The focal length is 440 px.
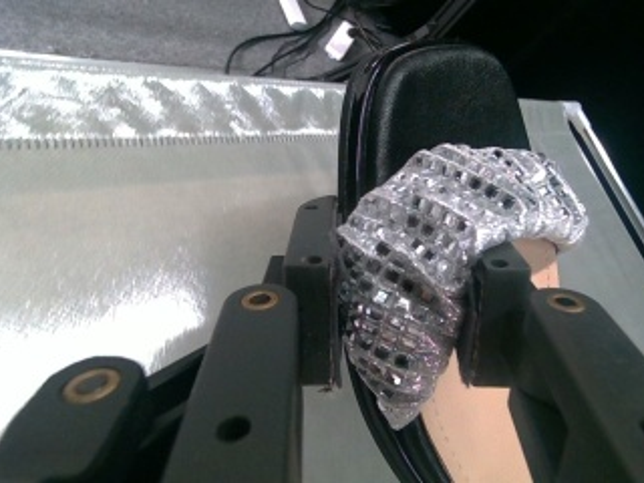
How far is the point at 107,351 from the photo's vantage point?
124 mm

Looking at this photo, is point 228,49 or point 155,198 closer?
point 155,198

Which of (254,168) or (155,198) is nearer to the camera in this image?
(155,198)

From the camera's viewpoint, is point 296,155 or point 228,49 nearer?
point 296,155

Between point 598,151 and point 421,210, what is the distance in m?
0.35

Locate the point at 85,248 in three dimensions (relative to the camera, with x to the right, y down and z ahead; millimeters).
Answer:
(-68, 2, 132)

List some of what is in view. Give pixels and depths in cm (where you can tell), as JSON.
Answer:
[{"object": "silvery shelf liner", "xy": [85, 202], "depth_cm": 13.7}, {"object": "rhinestone toe band", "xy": [437, 272]}]

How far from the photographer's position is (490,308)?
0.08 meters

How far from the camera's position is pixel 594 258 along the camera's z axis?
0.975 feet

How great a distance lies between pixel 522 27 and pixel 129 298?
1.69m

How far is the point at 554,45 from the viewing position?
4.341 ft

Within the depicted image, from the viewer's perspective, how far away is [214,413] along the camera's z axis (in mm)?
53

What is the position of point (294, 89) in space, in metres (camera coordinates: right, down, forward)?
(-0.012, -0.069, 0.199)

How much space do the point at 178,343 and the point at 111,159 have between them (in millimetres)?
63

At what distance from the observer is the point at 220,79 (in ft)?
0.59

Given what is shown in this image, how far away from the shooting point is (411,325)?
0.09 meters

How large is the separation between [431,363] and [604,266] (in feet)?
0.93

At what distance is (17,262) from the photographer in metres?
0.12
